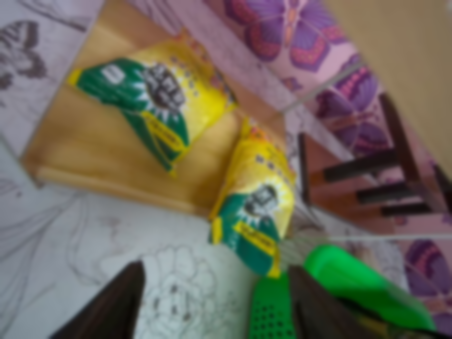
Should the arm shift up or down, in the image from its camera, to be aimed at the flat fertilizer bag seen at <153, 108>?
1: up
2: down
1
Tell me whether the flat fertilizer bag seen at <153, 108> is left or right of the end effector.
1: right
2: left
2
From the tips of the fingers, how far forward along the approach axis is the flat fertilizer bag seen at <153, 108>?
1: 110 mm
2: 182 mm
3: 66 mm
1
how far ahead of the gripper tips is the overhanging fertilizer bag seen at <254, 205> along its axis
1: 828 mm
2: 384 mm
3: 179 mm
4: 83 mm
4
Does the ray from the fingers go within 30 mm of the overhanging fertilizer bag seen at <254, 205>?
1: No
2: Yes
1
